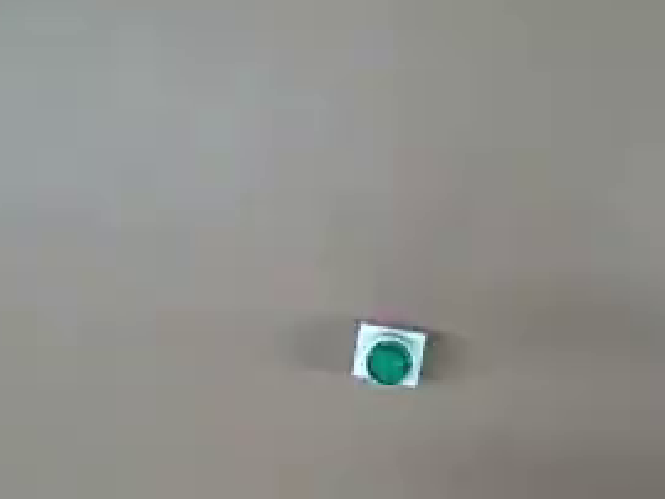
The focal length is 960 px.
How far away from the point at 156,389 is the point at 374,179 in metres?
0.182

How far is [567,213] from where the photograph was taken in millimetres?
565

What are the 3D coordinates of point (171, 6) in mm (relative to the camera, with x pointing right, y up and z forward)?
(-90, 135, 574)

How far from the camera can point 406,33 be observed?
22.31 inches

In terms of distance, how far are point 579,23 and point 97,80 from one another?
0.276 metres

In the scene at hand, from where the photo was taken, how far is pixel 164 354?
0.583 meters

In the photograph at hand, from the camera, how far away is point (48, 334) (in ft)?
1.927

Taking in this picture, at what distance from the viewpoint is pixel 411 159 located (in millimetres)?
569

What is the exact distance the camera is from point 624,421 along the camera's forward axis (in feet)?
1.860

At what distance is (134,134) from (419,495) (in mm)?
273

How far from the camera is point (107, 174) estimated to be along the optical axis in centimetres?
58.1

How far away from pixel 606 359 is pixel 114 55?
0.337m

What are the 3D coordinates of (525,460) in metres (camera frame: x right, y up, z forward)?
(0.118, -0.129, 0.572)

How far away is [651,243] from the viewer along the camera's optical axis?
56.2 cm

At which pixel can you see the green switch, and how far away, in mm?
[386,361], 503 mm
